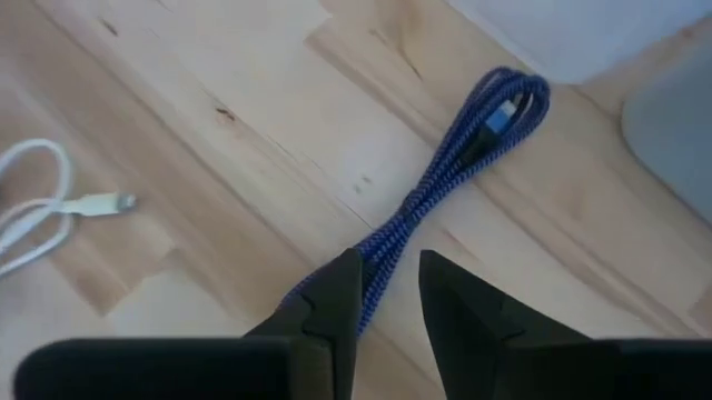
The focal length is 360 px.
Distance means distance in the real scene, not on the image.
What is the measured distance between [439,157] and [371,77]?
5.2 centimetres

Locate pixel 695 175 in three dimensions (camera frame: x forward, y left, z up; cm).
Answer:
(15.9, -15.1, 1.2)

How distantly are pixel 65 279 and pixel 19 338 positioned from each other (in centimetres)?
3.0

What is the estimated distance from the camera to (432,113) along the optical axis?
0.17 meters

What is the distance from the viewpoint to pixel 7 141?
16.5cm

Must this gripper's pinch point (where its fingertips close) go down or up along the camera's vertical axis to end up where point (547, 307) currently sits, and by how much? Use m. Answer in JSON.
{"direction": "down", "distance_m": 0.027}

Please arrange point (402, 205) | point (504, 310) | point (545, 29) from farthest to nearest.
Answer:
point (545, 29), point (402, 205), point (504, 310)

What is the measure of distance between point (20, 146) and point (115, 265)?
73 millimetres

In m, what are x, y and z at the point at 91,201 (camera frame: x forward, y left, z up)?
(0.159, 0.118, 0.000)

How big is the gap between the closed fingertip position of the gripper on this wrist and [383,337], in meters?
0.06

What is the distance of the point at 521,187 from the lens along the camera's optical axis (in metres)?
0.16

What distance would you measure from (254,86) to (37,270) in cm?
12.6

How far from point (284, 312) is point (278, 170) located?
10.4 centimetres

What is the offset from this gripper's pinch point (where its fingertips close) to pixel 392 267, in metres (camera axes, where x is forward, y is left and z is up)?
(0.036, -0.004, -0.008)

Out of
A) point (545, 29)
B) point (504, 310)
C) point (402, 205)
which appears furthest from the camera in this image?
point (545, 29)

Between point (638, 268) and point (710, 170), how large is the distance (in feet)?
0.18

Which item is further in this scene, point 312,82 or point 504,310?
point 312,82

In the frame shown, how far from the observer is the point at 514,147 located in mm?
159

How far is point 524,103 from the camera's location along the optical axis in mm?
158

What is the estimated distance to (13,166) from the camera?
0.537 ft

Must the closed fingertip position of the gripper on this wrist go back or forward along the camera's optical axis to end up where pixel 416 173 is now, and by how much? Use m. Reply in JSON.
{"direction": "forward", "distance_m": 0.053}

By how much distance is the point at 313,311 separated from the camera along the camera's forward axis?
6.7 centimetres

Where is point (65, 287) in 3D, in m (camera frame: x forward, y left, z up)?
(0.156, 0.128, -0.038)

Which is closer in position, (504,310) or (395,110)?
(504,310)

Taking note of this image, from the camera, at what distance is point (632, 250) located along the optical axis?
0.512ft

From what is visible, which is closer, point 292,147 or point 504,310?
point 504,310

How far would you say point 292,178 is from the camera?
0.16 m
